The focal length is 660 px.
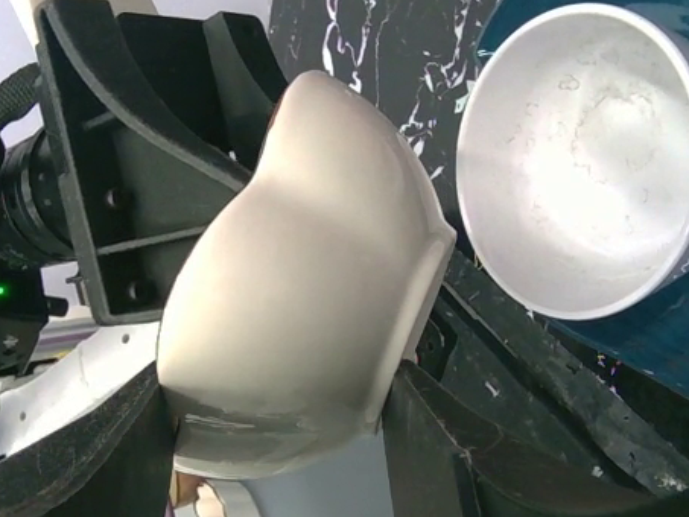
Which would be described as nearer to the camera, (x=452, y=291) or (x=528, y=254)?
(x=528, y=254)

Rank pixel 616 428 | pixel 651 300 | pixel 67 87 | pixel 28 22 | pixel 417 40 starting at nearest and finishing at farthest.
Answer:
pixel 67 87, pixel 28 22, pixel 651 300, pixel 616 428, pixel 417 40

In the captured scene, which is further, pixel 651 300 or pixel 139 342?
pixel 139 342

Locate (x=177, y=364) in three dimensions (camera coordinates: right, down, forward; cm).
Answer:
(-3.0, 1.9, 11.7)

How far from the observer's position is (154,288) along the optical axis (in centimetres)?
20.5

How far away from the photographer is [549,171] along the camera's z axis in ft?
0.950

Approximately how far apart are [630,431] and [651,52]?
0.170m

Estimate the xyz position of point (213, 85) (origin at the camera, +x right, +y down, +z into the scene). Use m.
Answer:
(-0.045, -0.059, 0.225)

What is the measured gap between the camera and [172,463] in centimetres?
12.5

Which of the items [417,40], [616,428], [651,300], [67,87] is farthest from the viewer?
[417,40]

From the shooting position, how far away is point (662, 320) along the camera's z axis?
0.258 meters

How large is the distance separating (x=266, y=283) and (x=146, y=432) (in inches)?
1.29

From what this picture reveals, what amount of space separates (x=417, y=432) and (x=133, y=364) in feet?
1.157

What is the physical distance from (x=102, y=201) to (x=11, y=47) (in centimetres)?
46.7

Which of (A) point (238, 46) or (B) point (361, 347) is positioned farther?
(A) point (238, 46)

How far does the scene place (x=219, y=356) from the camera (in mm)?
116

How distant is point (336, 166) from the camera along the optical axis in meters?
0.125

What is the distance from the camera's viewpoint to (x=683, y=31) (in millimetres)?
252

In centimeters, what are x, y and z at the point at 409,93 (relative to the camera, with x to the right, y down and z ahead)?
(4.0, -10.3, 42.2)

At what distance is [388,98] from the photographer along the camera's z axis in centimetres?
44.2

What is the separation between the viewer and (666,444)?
0.971ft

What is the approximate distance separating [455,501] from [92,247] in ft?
0.486

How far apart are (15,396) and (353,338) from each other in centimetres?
43.6
